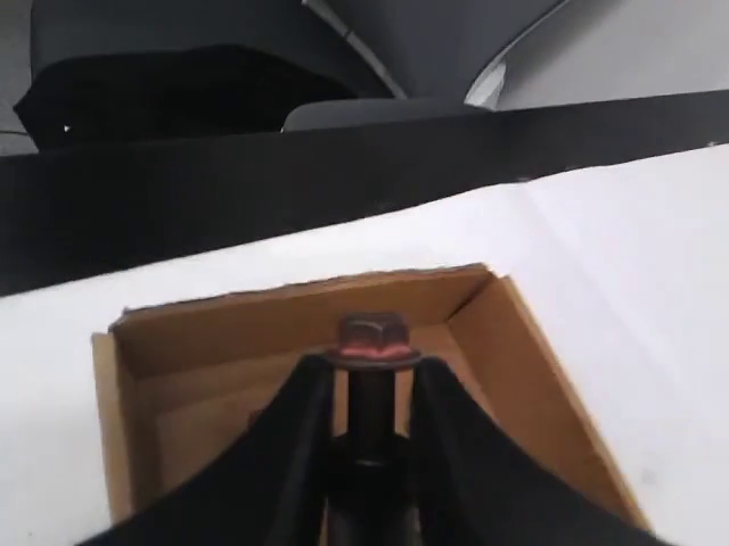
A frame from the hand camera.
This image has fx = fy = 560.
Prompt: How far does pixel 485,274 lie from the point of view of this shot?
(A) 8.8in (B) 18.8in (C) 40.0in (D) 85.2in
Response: (A)

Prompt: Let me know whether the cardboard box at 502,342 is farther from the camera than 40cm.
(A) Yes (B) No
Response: (B)

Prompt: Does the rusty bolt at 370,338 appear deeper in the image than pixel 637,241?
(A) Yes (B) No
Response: (B)

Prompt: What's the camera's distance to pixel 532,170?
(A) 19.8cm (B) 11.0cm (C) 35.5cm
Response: (C)

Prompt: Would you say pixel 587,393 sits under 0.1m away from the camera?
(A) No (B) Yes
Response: (A)

